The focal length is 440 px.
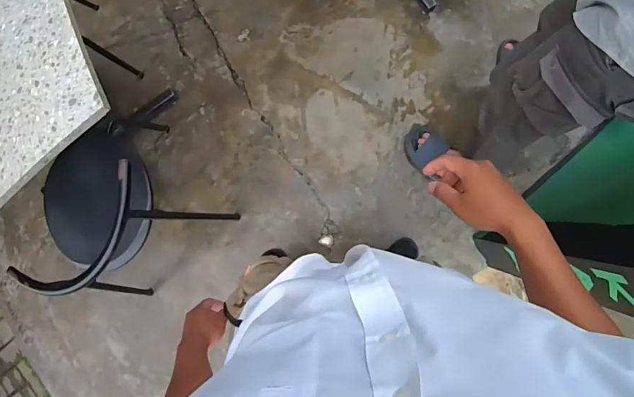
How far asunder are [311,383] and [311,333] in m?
0.081

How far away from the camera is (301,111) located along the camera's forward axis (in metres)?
1.532

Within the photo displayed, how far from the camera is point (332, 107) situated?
1523 millimetres

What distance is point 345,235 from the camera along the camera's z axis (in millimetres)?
1506

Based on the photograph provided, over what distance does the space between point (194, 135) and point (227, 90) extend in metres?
0.205

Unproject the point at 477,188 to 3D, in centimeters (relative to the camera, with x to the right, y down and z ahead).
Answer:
(18.8, -1.0, 49.6)

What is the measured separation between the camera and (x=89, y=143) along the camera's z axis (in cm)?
111.0

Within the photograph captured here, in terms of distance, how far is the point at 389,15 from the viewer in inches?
60.10

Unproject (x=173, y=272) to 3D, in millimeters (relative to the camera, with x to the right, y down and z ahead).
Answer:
(-534, 280, 1560)

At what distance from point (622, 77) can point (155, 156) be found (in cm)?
145.0

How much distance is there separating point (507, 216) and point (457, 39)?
4.076 feet

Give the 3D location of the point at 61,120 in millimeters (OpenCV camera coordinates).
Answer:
(-517, -136, 766)

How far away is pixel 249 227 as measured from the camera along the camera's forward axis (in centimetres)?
155.7

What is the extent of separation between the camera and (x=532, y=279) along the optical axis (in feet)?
1.498

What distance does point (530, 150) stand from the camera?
148.7 centimetres

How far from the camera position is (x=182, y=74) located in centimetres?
156.2
